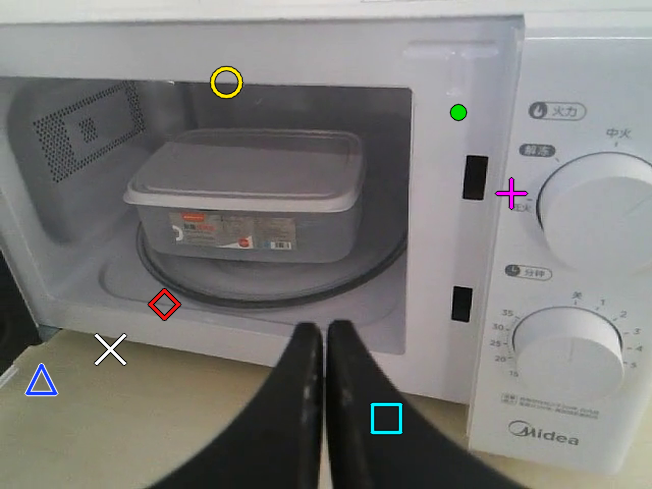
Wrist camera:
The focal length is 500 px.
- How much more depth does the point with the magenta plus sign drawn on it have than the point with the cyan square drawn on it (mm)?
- 133 millimeters
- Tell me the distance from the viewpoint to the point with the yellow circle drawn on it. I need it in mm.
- 258 millimeters
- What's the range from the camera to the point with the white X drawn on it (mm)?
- 418 millimeters
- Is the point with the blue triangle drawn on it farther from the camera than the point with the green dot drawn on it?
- Yes
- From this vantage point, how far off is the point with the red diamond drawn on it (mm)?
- 385 millimeters
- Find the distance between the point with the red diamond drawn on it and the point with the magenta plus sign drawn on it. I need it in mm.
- 276 millimeters
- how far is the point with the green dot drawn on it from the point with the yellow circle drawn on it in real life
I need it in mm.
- 117 millimeters
